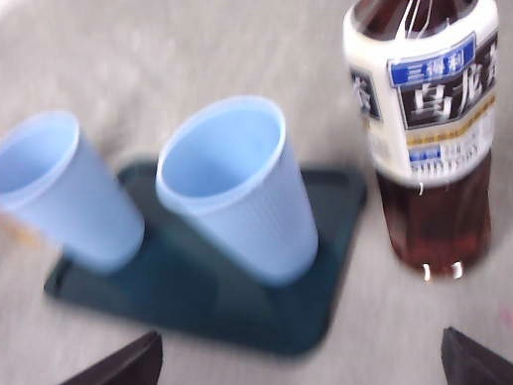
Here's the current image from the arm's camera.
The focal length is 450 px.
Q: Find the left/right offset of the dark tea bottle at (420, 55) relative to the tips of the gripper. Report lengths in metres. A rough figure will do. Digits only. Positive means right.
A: +0.04
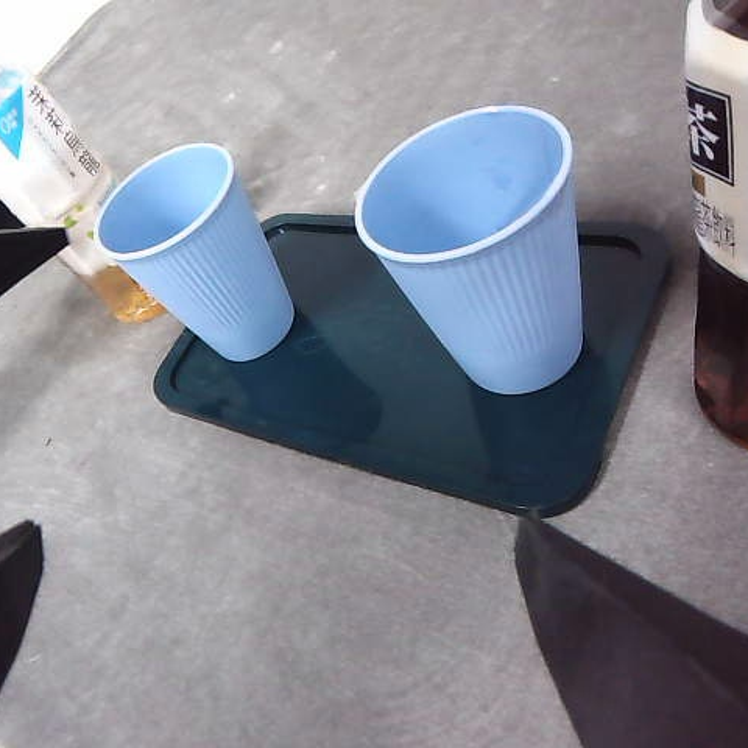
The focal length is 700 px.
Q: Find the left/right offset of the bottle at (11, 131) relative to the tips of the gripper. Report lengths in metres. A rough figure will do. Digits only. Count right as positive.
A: -0.15
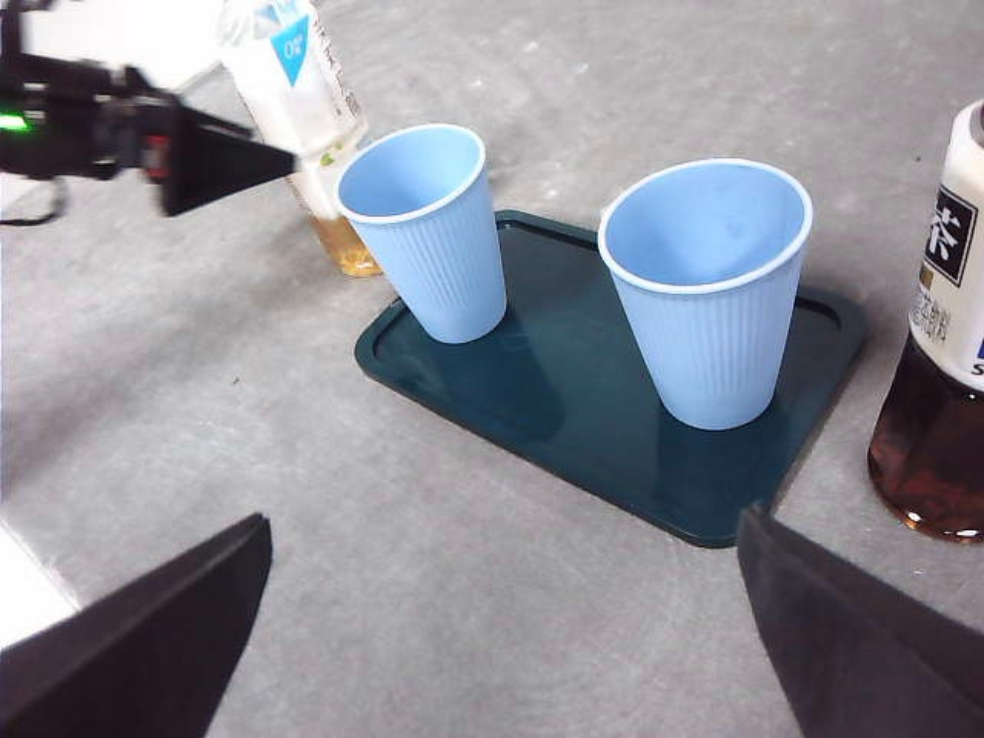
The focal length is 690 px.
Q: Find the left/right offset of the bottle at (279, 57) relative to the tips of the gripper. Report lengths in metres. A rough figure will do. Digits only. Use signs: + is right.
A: -0.13
